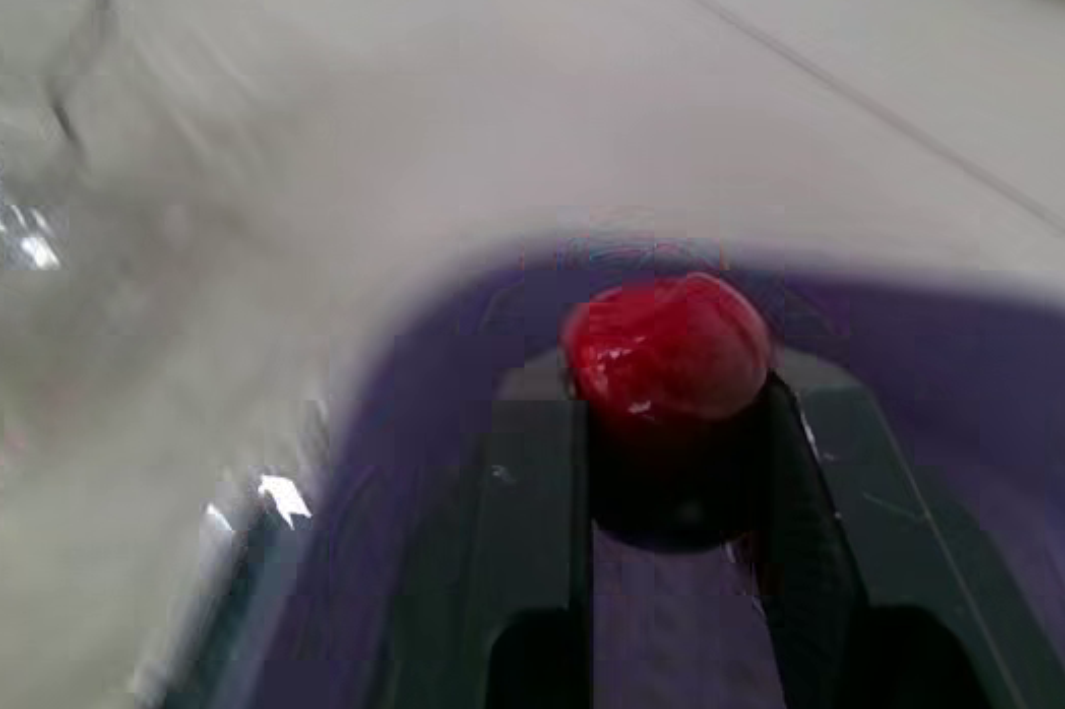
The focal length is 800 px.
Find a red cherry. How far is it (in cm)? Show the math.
Pixel: (667, 354)
Opposite edges: (574, 382), (769, 343)
Size in pixels = √((769 - 574)² + (382 - 343)²) = 199 px
True size ≈ 2.0 cm
Distance from the camera = focal length × true size / size in pixels = 800 × 2.0 / 199 = 8.0 cm
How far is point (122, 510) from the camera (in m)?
0.19
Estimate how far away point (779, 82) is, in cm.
26.8
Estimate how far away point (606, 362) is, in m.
0.08
